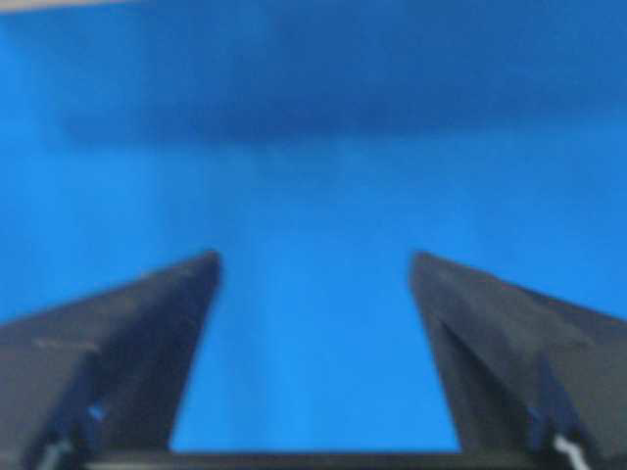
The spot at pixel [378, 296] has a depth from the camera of 24 centimeters.
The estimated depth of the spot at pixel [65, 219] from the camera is 23 centimeters.
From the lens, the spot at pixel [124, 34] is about 22 centimeters away.
